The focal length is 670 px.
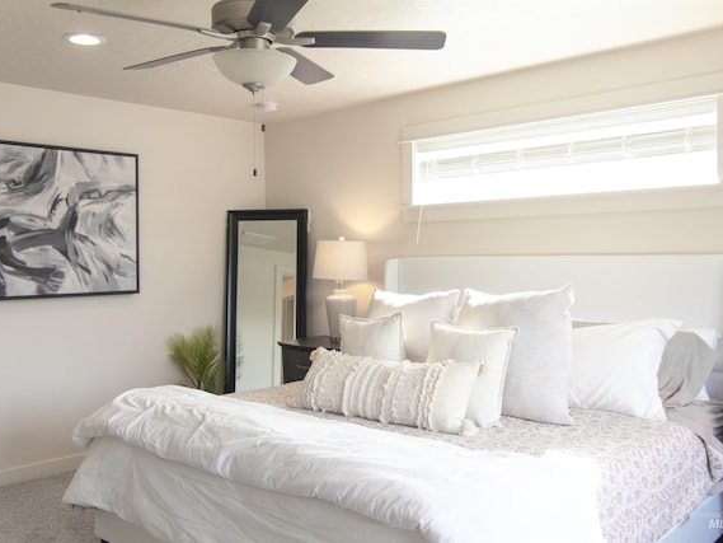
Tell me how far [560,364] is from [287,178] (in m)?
3.03

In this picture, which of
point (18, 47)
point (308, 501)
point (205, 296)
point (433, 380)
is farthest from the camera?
point (205, 296)

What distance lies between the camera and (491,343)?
112 inches

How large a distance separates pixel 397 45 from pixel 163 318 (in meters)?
3.12

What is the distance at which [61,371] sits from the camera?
4337 mm

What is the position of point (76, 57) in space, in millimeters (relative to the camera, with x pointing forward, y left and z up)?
(3544, 1516, 1137)

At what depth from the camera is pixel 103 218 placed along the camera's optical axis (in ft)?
14.7

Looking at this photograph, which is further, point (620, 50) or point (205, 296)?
point (205, 296)

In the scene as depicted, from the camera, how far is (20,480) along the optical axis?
4.13m

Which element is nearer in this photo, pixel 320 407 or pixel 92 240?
pixel 320 407

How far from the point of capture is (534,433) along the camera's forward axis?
262cm

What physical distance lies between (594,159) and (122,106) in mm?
3098

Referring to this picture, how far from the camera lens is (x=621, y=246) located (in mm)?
3470

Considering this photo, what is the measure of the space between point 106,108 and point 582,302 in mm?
3293

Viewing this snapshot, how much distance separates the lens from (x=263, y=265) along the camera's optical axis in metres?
5.13

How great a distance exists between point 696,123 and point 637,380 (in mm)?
1333

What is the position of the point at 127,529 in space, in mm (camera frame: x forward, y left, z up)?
(2792, 980, -1081)

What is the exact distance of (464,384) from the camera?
8.87 ft

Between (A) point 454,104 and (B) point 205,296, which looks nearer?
(A) point 454,104

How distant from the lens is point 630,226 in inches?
135

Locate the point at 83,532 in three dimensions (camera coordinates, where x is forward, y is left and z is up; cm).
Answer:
(337, 141, -132)

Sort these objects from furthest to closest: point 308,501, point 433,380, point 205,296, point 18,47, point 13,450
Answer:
point 205,296, point 13,450, point 18,47, point 433,380, point 308,501

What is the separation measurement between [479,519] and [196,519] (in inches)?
42.8
